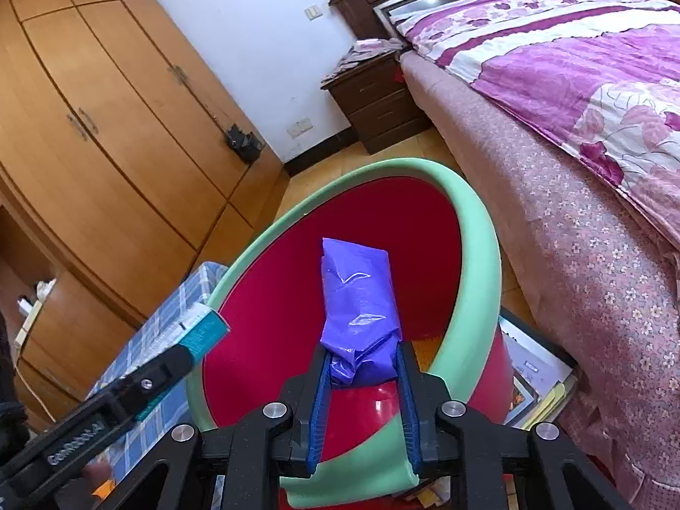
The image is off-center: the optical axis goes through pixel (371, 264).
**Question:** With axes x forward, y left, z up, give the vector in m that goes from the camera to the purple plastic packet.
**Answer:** [0.127, 0.002, -0.016]

